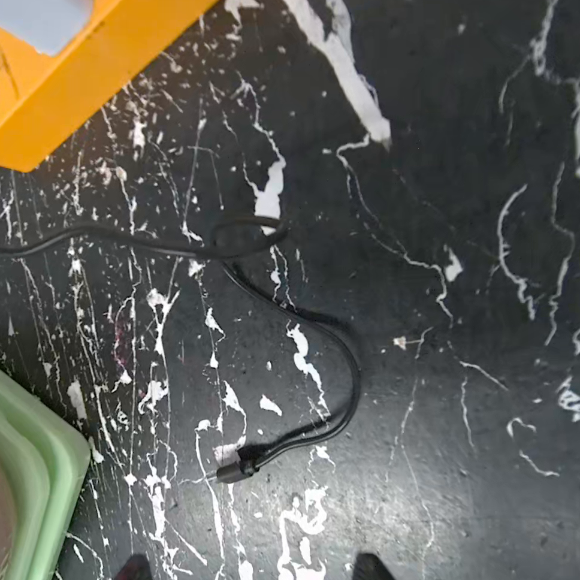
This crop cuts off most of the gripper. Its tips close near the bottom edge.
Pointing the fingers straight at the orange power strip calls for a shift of 99 mm to the left and 99 mm up.
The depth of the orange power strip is 163 mm.
